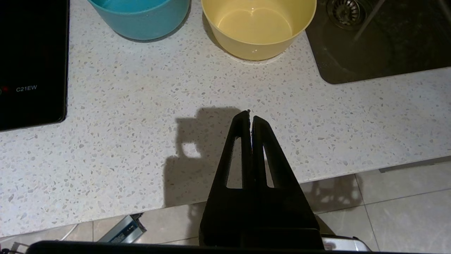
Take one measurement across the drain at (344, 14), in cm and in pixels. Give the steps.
Actual size ≈ 5.0 cm
Edge pixels: (328, 14), (365, 14)
Apparent size = 365 − 328 = 37 px
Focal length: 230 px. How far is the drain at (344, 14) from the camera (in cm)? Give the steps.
Depth = focal length × actual size ÷ apparent size = 230 × 5.0 ÷ 37 = 31.1 cm
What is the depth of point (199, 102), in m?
0.265
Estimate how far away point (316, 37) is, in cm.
29.3
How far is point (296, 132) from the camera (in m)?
0.259
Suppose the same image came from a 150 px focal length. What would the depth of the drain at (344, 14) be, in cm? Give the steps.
Depth = focal length × actual size ÷ apparent size = 150 × 5.0 ÷ 37 = 20.3 cm
